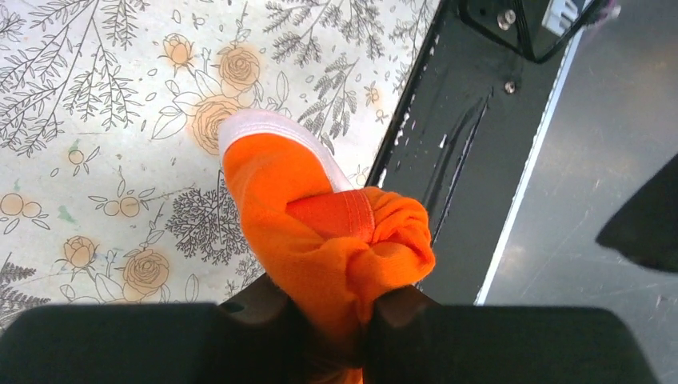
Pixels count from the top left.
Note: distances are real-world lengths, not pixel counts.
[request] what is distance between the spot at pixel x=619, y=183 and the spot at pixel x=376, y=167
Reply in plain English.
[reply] I'd say 25.2 cm.
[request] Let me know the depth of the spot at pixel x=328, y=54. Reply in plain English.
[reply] Around 24.8 cm.
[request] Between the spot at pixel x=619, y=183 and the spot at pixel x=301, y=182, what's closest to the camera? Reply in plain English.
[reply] The spot at pixel x=301, y=182 is nearer the lens.
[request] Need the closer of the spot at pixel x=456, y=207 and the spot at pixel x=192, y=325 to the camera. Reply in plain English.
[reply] The spot at pixel x=192, y=325 sits closer.
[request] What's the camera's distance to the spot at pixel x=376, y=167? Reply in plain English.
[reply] Somewhere near 26.1 cm.
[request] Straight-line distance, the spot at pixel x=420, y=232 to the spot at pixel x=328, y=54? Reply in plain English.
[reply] Best guess: 18.6 cm.
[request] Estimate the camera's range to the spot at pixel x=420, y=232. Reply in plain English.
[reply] Roughly 10.4 cm from the viewpoint.
